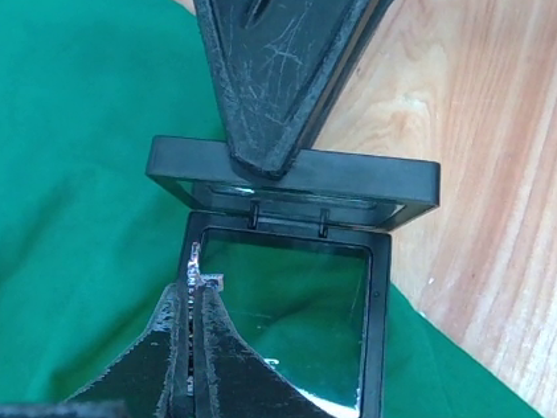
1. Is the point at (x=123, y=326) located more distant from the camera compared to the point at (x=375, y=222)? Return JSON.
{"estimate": true}
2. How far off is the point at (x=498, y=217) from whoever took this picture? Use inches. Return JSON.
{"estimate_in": 9.0}
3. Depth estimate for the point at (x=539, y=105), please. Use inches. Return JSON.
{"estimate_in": 9.6}
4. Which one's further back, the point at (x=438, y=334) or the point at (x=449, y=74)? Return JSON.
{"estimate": "point at (x=449, y=74)"}
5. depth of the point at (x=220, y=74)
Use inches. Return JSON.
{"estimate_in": 5.2}
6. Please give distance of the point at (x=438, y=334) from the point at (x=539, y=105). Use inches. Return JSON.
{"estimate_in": 4.1}
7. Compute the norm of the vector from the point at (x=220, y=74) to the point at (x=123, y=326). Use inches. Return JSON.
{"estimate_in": 4.6}
